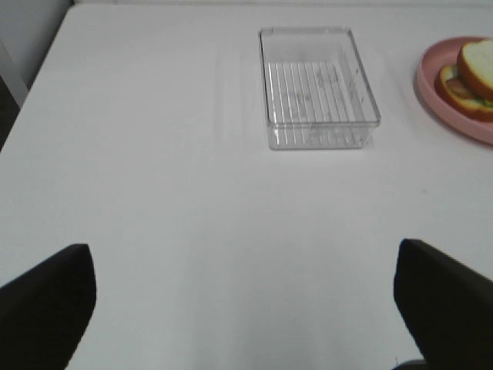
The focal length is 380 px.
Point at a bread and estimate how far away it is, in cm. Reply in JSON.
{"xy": [451, 89], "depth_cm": 51.0}
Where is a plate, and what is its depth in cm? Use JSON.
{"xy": [441, 54], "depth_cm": 57.0}
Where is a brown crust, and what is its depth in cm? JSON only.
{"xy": [476, 85], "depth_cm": 49.4}
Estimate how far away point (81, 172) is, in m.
0.451
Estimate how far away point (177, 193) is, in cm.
43.3
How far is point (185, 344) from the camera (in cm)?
33.4
